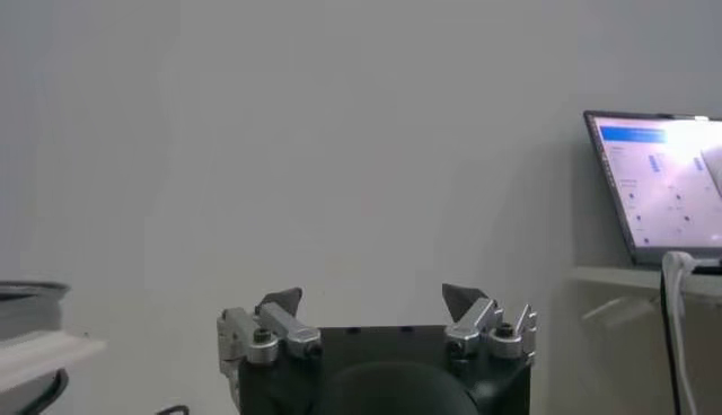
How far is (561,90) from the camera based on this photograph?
0.698 metres

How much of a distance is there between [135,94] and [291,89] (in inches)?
8.92

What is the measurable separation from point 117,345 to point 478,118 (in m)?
0.666

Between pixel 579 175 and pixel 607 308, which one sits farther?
pixel 579 175

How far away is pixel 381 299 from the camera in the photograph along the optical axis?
59.0cm

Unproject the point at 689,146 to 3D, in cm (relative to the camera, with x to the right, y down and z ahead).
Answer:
(56.7, -11.8, 63.9)

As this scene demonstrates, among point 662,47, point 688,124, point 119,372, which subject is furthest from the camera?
point 662,47

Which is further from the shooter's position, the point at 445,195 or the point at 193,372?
the point at 445,195

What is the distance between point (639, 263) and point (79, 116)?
836mm

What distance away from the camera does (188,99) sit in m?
0.556

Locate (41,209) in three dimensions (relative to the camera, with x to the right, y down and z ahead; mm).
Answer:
(-446, -7, 508)

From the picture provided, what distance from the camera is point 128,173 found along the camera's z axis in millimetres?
533

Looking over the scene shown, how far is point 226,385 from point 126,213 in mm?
284

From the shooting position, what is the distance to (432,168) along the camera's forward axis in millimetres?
631

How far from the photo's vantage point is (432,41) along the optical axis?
2.152ft

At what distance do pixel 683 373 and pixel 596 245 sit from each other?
1.057 feet

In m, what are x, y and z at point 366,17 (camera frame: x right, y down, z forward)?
(0.004, -0.337, 0.634)

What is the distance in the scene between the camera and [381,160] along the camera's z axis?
615 mm

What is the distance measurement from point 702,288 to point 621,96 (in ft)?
1.560

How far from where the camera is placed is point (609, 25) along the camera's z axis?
0.736m

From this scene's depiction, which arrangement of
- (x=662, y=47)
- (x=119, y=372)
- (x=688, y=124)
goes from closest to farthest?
(x=119, y=372) < (x=688, y=124) < (x=662, y=47)

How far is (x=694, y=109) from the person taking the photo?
747mm

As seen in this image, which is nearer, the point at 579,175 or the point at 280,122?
the point at 280,122
